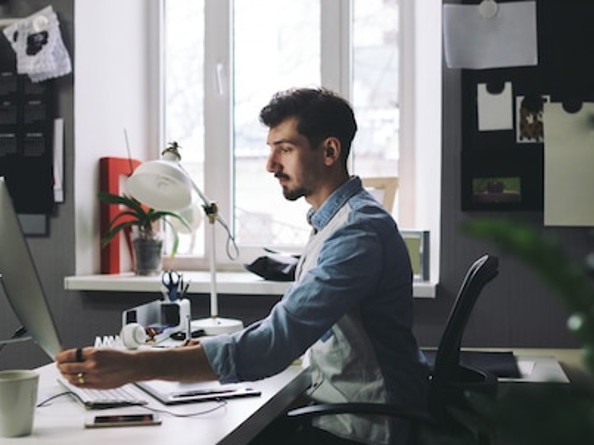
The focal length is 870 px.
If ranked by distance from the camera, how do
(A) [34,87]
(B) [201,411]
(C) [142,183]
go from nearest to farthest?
(B) [201,411], (C) [142,183], (A) [34,87]

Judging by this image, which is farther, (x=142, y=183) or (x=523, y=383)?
(x=142, y=183)

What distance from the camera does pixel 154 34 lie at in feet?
11.3

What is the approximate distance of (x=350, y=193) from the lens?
198 cm

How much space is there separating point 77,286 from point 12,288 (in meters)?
1.47

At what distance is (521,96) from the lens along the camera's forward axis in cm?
259

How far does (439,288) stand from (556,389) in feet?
7.42

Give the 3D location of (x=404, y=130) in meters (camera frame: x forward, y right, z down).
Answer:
(3.17, 0.39, -0.34)

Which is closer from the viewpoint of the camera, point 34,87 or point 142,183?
point 142,183

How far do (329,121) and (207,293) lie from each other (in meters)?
1.07

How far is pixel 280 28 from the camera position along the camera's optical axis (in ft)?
10.8

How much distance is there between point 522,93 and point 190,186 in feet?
3.34

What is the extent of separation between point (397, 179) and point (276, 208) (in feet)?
1.65

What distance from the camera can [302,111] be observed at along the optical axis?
2.03 metres

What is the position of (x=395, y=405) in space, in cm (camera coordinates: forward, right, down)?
(162, 18, 34)

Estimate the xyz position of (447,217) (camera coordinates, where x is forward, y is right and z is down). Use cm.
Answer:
(265, 46, -2)

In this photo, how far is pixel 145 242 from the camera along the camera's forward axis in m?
3.11

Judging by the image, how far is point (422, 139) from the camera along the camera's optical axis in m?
3.06

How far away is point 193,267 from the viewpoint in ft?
10.9

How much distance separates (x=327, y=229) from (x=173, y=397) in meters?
0.51

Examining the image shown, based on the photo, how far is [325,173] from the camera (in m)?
2.02

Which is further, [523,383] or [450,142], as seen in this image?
[450,142]

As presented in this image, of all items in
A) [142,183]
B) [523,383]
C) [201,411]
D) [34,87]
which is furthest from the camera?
[34,87]
